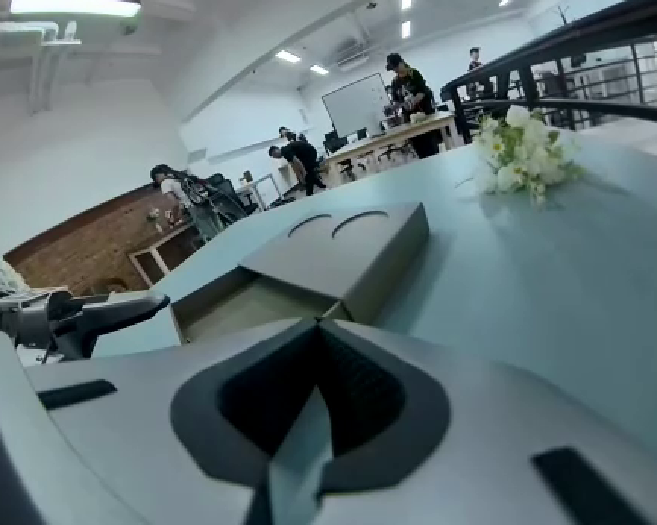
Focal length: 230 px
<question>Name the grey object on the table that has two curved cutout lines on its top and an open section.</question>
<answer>A grey box</answer>
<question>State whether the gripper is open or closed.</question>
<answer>Closed or nearly closed</answer>
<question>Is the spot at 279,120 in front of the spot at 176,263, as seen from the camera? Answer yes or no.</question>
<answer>no</answer>
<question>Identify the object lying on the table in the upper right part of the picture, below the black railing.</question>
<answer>It is a bunch of white flowers with green leaves.</answer>
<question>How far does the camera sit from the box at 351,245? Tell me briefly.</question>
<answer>0.26 meters.</answer>
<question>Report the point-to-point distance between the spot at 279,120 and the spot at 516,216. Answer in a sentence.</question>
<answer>The distance is about 5.95 meters.</answer>
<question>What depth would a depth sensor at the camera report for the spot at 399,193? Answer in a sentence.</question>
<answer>I'd estimate 0.47 meters.</answer>
